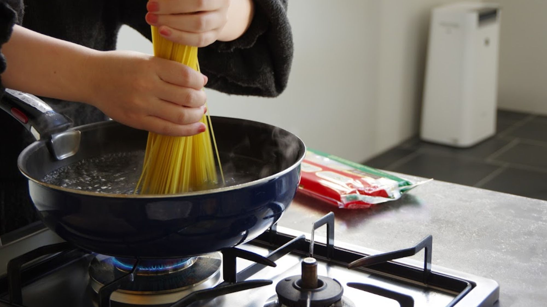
The range from the camera to point (199,150) is 95.7cm.
The distance separating the frying pan rim seen at (203,192) and point (199,150) is roughly 14.4cm.
The 3D distance between point (211,262) and the stove burner seen at (156,277) comes to 6.0cm.
The distance from the camera to the pasta package seen at (348,182) is 116.4cm.
